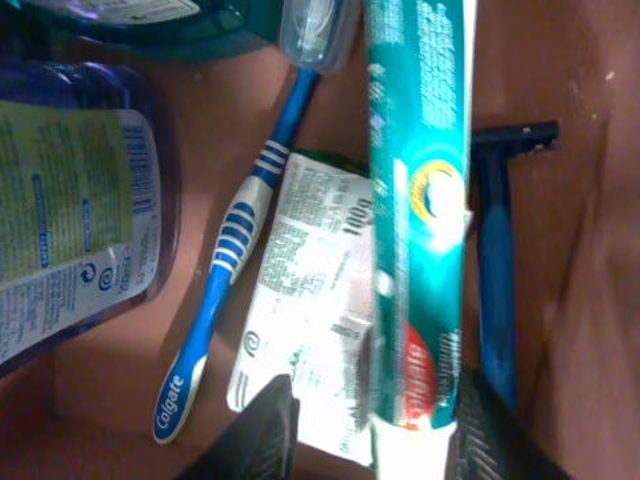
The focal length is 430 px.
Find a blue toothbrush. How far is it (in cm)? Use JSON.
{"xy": [234, 254], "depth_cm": 14.6}
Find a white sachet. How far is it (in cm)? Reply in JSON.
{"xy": [314, 307], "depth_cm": 12.9}
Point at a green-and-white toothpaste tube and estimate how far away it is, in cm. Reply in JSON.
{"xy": [416, 200], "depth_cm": 7.7}
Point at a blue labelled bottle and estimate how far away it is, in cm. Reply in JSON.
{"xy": [27, 227], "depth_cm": 9.0}
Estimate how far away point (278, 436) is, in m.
0.076
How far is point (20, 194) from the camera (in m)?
0.088
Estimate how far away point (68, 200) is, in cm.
10.1
